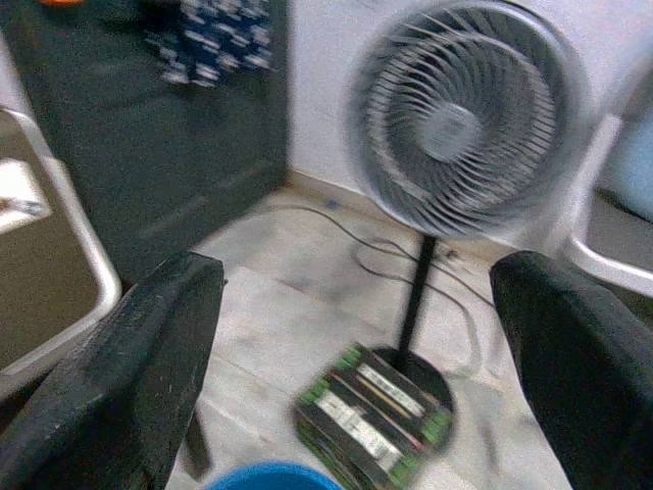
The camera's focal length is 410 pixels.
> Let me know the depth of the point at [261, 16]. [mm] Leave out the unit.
1070
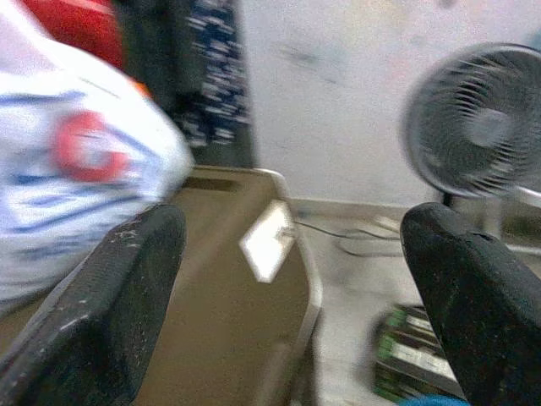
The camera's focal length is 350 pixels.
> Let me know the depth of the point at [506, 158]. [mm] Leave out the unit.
599
